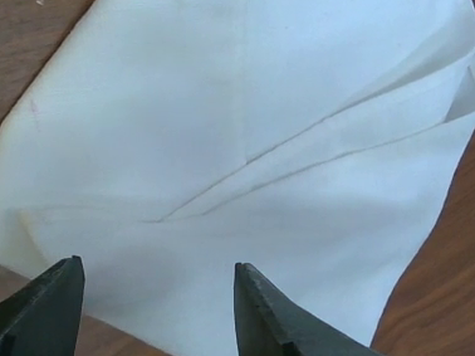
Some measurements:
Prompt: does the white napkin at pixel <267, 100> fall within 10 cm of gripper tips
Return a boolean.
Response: False

